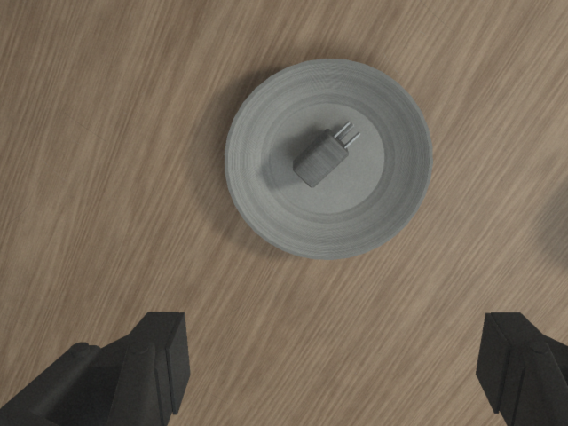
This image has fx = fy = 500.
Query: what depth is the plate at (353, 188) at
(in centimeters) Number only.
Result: 44.8
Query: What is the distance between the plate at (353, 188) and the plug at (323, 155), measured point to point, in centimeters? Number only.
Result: 5.6
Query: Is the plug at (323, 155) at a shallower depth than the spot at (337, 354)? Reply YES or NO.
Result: YES
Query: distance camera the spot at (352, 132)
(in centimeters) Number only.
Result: 42.9
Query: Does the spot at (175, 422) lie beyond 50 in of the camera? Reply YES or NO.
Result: NO
